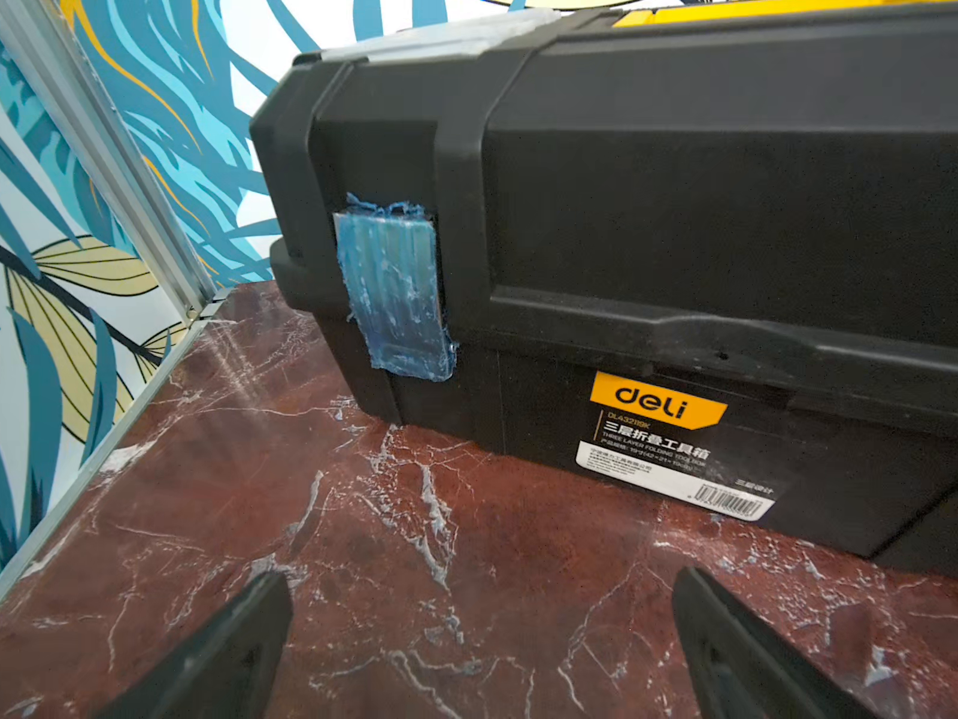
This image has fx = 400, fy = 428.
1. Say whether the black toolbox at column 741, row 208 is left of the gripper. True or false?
false
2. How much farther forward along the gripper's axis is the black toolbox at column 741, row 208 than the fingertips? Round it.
0.06 m
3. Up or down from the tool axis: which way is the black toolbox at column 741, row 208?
up
